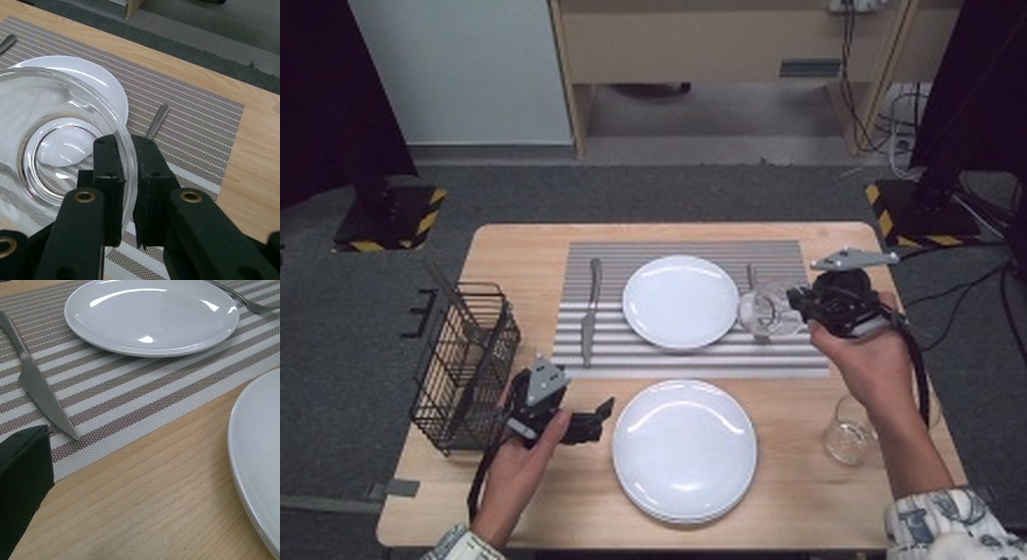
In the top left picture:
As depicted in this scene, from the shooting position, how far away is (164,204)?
0.08 meters

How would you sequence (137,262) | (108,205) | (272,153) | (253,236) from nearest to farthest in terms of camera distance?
(108,205)
(137,262)
(253,236)
(272,153)

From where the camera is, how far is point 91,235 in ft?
0.18

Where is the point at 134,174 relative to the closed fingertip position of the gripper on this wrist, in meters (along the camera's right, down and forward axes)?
(0.007, 0.006, -0.019)

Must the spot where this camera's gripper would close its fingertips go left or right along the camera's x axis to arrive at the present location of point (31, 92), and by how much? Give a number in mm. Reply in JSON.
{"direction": "left", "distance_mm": 54}

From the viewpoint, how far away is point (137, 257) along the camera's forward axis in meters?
0.26

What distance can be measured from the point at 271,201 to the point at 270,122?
126 mm

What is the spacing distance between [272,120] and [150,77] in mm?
186

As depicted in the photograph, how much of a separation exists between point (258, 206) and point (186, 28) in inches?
56.55

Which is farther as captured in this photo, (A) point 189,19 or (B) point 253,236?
(A) point 189,19

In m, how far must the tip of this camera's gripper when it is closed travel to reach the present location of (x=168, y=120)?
0.26

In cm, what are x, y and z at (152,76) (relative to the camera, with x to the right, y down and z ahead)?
(1.8, -10.1, 41.2)

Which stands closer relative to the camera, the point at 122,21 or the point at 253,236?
the point at 253,236

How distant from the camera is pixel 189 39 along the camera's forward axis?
4.879 ft

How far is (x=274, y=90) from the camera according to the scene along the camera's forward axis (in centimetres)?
134.0

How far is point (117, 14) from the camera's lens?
60.29 inches

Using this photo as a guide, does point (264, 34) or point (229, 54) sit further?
point (264, 34)

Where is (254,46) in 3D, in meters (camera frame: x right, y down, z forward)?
(0.633, -0.527, 1.532)

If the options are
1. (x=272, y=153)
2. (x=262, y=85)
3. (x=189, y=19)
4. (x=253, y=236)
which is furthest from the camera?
(x=189, y=19)

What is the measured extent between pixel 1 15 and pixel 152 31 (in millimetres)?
1158

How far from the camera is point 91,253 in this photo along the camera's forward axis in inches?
2.01

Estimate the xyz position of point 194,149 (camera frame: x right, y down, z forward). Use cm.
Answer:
(6.8, 1.3, 34.4)

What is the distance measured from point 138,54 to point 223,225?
41.1 centimetres

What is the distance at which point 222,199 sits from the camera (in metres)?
0.31

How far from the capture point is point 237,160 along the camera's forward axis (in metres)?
0.35

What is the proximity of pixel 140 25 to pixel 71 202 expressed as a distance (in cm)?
159.3

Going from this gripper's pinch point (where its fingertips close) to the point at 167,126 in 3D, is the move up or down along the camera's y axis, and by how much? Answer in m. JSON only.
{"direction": "up", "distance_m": 0.025}
